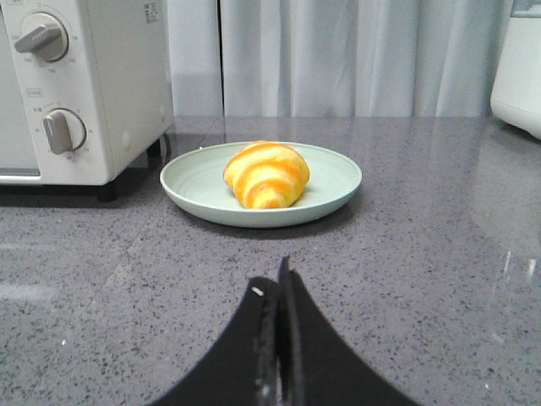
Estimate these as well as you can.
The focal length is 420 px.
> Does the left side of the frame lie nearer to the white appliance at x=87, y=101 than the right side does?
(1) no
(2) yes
2
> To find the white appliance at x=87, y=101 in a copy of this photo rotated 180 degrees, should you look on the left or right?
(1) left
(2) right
2
